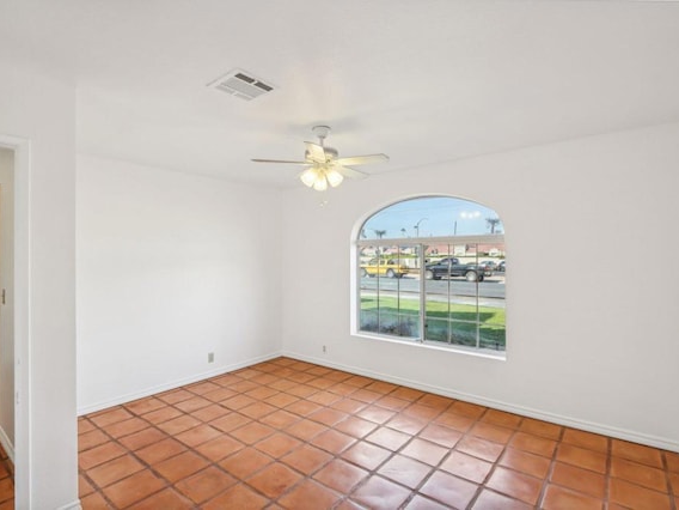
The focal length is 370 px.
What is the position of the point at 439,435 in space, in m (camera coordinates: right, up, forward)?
(0.88, -1.59, 3.26)

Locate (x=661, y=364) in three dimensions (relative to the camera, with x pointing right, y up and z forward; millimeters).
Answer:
(2618, -890, 3038)

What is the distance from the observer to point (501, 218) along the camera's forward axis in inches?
151

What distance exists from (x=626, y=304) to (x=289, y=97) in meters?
3.23

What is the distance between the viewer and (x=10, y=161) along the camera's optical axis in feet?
8.84

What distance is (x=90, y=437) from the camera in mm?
3154

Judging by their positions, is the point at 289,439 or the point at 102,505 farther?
the point at 289,439

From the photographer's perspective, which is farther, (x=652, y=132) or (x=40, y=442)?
(x=652, y=132)

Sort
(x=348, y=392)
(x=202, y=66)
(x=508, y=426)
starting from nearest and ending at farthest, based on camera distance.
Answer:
(x=202, y=66) < (x=508, y=426) < (x=348, y=392)

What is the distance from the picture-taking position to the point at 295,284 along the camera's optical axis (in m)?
5.62

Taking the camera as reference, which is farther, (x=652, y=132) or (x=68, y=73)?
(x=652, y=132)

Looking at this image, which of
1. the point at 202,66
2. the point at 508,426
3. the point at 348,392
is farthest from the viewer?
the point at 348,392

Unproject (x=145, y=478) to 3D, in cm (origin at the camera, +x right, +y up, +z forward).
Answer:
(-139, -159, 259)

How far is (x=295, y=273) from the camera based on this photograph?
18.4ft

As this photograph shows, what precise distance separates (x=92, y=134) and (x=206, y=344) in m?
2.76

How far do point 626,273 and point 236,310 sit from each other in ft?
14.5

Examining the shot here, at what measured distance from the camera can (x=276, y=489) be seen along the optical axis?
250 cm

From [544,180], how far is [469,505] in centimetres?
284

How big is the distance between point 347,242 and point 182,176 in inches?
89.1

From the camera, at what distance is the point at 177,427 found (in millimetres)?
3365

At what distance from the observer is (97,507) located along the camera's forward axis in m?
2.29

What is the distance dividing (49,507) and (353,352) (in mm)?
3420

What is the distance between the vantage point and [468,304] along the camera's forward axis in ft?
13.8
